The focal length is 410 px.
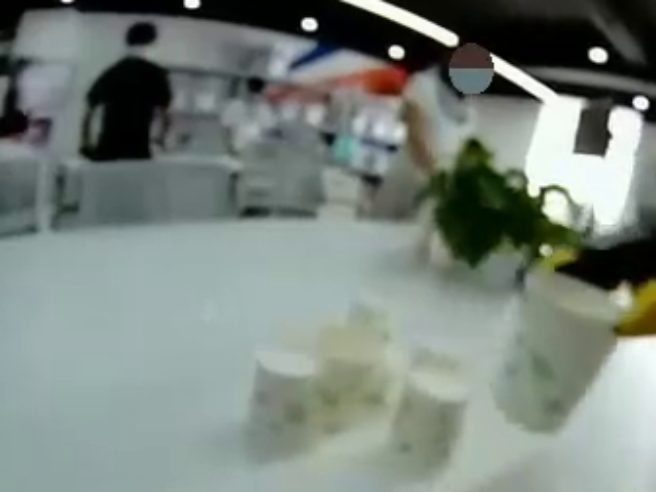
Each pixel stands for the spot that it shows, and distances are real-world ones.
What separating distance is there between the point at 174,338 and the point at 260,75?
16.285ft

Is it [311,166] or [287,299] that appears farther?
[311,166]

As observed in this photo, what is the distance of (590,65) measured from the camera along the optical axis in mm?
3812

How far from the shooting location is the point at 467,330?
651 mm

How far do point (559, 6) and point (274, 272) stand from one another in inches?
155.74

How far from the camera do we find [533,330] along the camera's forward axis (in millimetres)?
209

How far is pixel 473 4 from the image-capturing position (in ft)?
11.969

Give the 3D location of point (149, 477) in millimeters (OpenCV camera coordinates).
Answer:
(-153, 178, 279)

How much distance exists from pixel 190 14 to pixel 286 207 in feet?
11.018

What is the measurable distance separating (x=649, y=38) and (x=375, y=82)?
3.557 metres

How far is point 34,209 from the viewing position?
172.6 centimetres

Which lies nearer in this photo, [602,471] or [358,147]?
[602,471]

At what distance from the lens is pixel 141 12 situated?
394.8cm

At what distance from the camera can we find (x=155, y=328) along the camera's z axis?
1.715ft

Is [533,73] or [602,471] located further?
[533,73]

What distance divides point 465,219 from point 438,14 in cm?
429.2

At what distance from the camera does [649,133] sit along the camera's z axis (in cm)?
376.2

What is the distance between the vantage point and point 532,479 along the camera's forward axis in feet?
1.035

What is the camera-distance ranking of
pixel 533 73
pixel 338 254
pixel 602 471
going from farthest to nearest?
pixel 533 73 > pixel 338 254 > pixel 602 471

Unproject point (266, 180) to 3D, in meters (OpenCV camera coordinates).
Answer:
(-0.420, -0.453, 2.807)

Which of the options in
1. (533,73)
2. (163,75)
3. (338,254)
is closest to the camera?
(338,254)

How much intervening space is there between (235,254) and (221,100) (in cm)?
435.9

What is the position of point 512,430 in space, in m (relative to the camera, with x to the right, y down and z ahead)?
(0.203, 0.199, 0.393)
